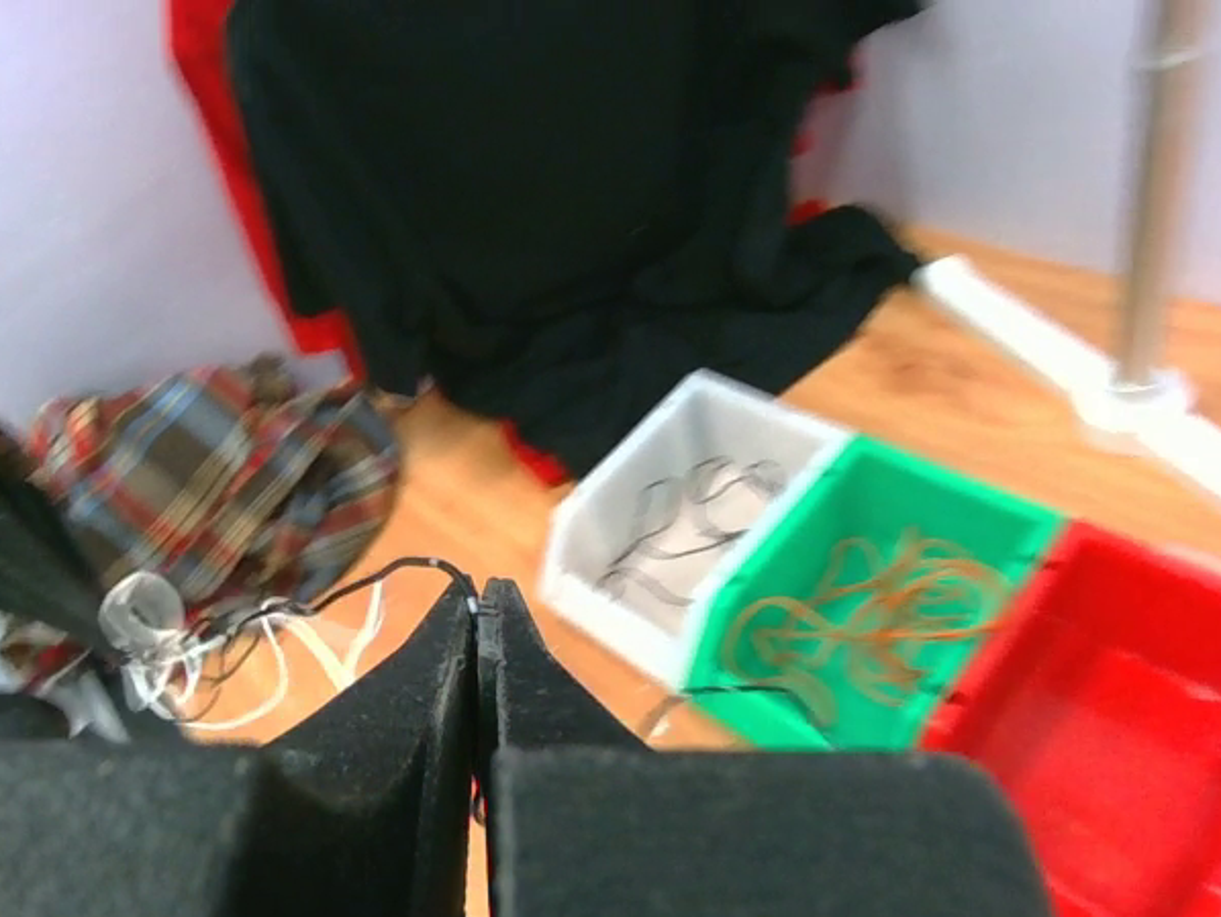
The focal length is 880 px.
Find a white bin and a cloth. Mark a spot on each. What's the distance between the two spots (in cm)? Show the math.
White bin: pixel (723, 454), depth ≈ 61.7 cm
Cloth: pixel (519, 154), depth ≈ 59.2 cm
Gap in the image plane ≈ 24.8 cm
Depth gap = 61.7 - 59.2 = 2.5 cm
Distance = √(gap in the image plane² + depth gap²) = √(24.8² + 2.5²) = 24.9 cm
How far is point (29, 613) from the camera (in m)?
0.31
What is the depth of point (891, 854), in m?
0.03
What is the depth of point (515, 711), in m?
0.09
